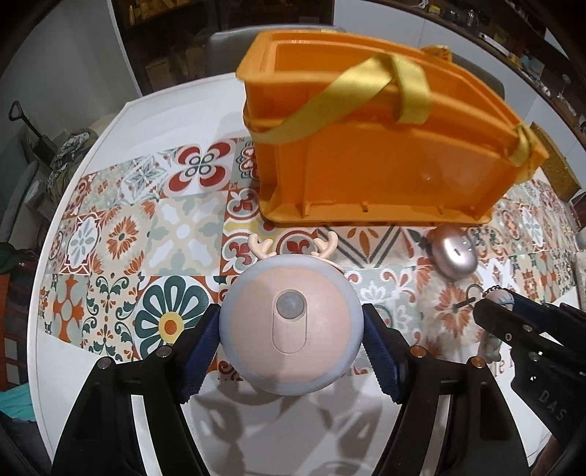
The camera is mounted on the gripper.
- estimated depth of the point at [185, 374]: 6.5 cm
- the round white table @ [146, 121] observed depth: 33.5 cm
- the point at [185, 374] → the point at [415, 127] length: 17.6 cm
- distance camera to the point at [178, 141]: 29.1 cm
- the point at [139, 337] distance to camera: 17.1 cm
- less depth (the point at [303, 114] vs the point at [246, 164]): the point at [303, 114]
- distance from the round white table @ [146, 121] to the point at [139, 337]: 41.0 cm
